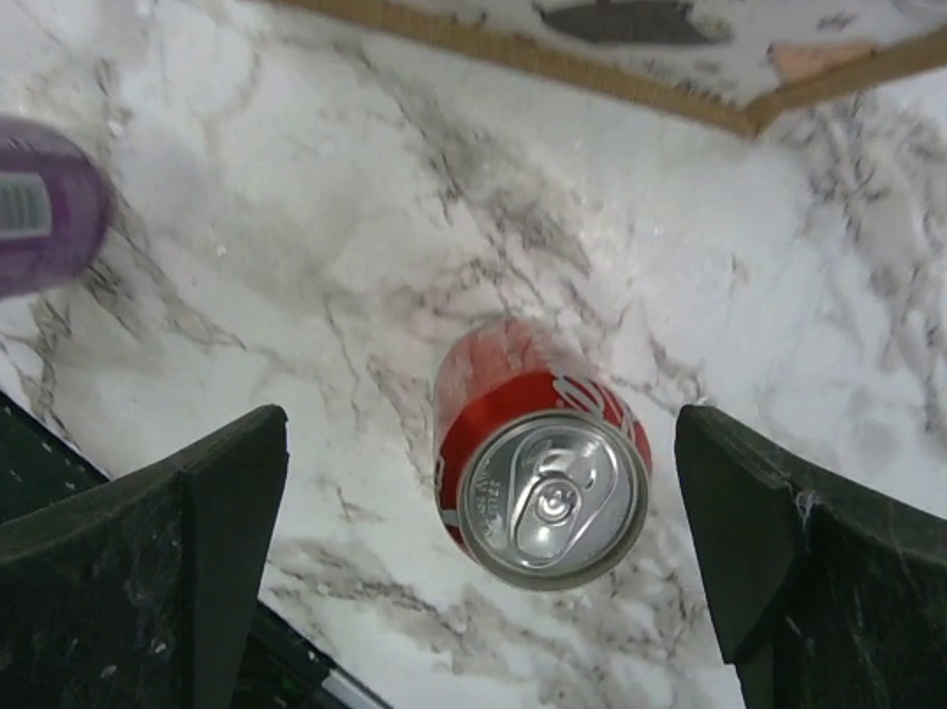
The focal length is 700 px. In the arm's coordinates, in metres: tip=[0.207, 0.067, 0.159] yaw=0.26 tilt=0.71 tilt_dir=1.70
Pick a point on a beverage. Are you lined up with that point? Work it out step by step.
Beverage: pixel (543, 454)
Where the gripper would land if it went straight down: (453, 314)
Gap right in the image: about 0.018 m
Gap up in the image: about -0.021 m
Image right, in the arm's axes = (cos(yaw), sin(yaw)) = (cos(0.26), sin(0.26)) = (0.966, 0.257)
Image up, in the arm's axes = (-sin(yaw), cos(yaw)) = (-0.257, 0.966)
Move = gap right * image right + gap up * image up = 0.018 * (0.966, 0.257) + (-0.021) * (-0.257, 0.966) = (0.023, -0.016) m
Goal = tip + move = (0.207, 0.067) + (0.023, -0.016) = (0.230, 0.051) m
Distance to move = sqrt(0.023^2 + (-0.016)^2) = 0.028 m
Lined up (within 0.02 m)? 0.028 >= 0.02, so no
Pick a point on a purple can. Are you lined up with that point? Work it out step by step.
Purple can: pixel (27, 194)
Where the gripper would land if it went straight down: (453, 314)
Gap right in the image: about -0.133 m
Gap up in the image: about 0.050 m
Image right, in the arm's axes = (cos(yaw), sin(yaw)) = (cos(0.26), sin(0.26)) = (0.966, 0.257)
Image up, in the arm's axes = (-sin(yaw), cos(yaw)) = (-0.257, 0.966)
Move = gap right * image right + gap up * image up = -0.133 * (0.966, 0.257) + 0.050 * (-0.257, 0.966) = (-0.141, 0.014) m
Goal = tip + move = (0.207, 0.067) + (-0.141, 0.014) = (0.066, 0.081) m
Distance to move = sqrt((-0.141)^2 + 0.014^2) = 0.142 m
Lined up (within 0.02 m)? 0.142 >= 0.02, so no
